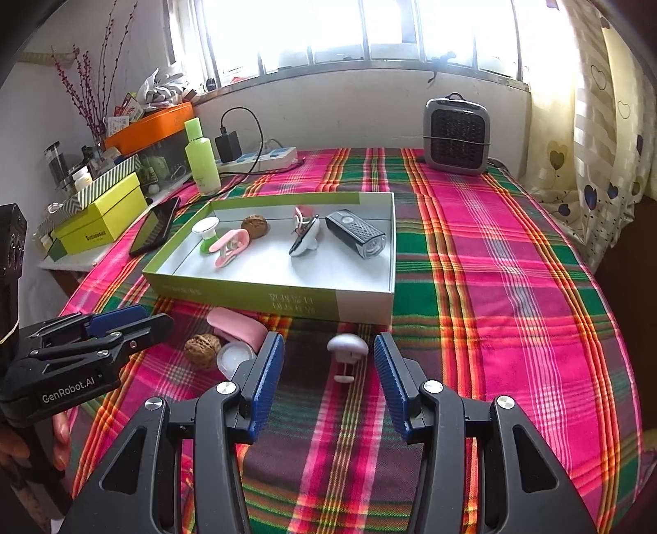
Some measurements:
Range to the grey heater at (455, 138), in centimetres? 33.2 centimetres
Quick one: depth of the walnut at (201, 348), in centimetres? 15.4 centimetres
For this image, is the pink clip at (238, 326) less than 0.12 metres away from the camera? Nope
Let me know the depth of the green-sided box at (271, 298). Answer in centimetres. 18.2 centimetres
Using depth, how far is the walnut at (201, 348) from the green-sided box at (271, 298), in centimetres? 6.3 centimetres
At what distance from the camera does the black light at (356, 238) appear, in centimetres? 22.2 centimetres
